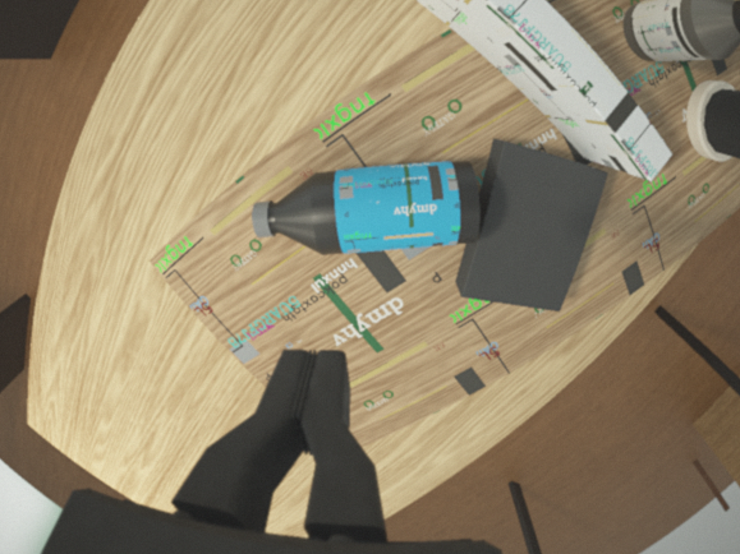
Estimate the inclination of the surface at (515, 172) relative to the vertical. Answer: 90°
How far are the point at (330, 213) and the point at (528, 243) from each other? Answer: 0.171 meters
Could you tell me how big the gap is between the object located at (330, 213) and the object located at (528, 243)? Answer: 0.007 meters
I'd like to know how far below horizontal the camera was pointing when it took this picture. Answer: 65°
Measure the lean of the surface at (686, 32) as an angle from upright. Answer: 0°
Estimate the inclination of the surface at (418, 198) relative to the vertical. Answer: 67°
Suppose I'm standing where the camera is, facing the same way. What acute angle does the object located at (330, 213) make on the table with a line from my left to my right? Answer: 6°
